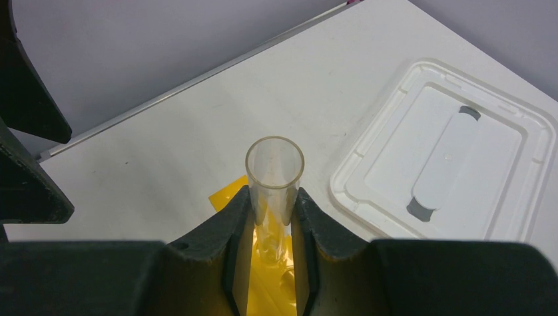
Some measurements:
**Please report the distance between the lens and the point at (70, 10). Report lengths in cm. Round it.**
about 30 cm

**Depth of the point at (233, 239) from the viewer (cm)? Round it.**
about 8 cm

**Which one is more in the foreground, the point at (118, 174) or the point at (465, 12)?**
the point at (118, 174)

